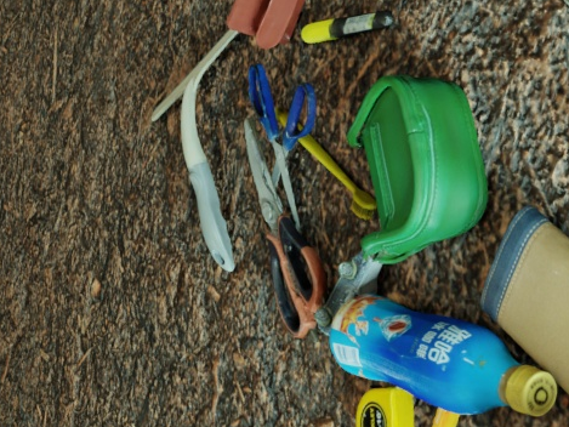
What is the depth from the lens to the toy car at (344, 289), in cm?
92.3
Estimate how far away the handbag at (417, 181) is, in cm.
85.4
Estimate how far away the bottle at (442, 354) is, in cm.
80.3
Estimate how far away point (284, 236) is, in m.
1.009
